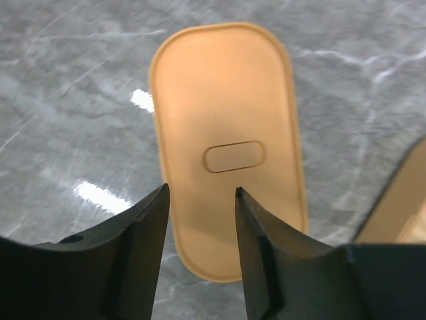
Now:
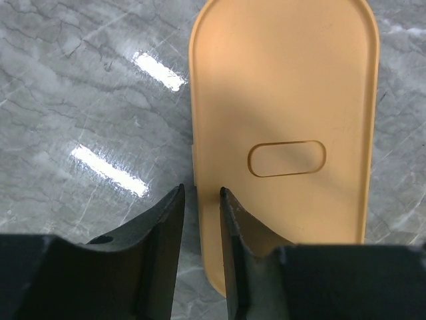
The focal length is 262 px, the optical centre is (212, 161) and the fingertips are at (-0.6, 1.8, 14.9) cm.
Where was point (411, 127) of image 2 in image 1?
[333, 123]
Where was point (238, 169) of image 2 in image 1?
[196, 168]
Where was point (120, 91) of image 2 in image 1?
[102, 117]
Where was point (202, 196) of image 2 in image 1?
[173, 193]
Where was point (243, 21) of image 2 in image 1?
[189, 58]
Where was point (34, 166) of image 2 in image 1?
[41, 179]
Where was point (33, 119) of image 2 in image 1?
[39, 143]
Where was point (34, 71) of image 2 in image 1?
[39, 108]
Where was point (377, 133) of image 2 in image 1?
[306, 130]
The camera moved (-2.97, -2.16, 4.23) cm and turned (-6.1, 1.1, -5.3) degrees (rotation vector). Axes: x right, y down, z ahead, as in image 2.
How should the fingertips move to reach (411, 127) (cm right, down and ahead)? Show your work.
Same point in image 1: (333, 123)
Lens distortion: small
With the camera's turn undone = (333, 123) rotated by (6.1, -1.1, 5.3) degrees = (333, 106)
Disparity in x = 333 − 411 = -78 px
Pixels from centre = 333 − 212 = 121 px
Depth = (focal length × move right − pixels from centre × move ahead) / disparity = (262 × (-2.97) − 121 × 4.23) / (-78) = (-778.14 − 511.83) / (-78) = -1289.97 / (-78) = 16.5 cm
Right of the camera ≈ 12.8 cm
Down from the camera ≈ -2.2 cm
Offset = (right, down, depth) − fingertips = (12.8, -2.2, 16.5) − (-0.6, 1.8, 14.9) = (13.4, -4.0, 1.6) cm
If I closed now, would that point be between the fingertips? no
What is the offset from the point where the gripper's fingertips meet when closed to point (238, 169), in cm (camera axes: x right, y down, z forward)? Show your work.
Same point in image 1: (196, 168)
Lens distortion: small
With the camera's turn undone = (196, 168) rotated by (6.1, -1.1, 5.3) degrees = (192, 138)
Disparity in x = 192 − 238 = -46 px
Pixels from centre = 192 − 212 = -20 px
Depth = (focal length × move right − pixels from centre × move ahead) / disparity = (262 × (-2.97) − (-20) × 4.23) / (-46) = (-778.14 − (-84.6)) / (-46) = -693.54 / (-46) = 15.1 cm
Right of the camera = (x − centre x) × depth / focal length = (238 − 212) × 15.1 / 262 = 1.5 cm
Down from the camera = (y − centre y) × depth / focal length = (169 − 161) × 15.1 / 262 = 0.5 cm
Offset = (right, down, depth) − fingertips = (1.5, 0.5, 15.1) − (-0.6, 1.8, 14.9) = (2.1, -1.3, 0.2) cm
If I closed now, would that point be between the fingertips? maybe
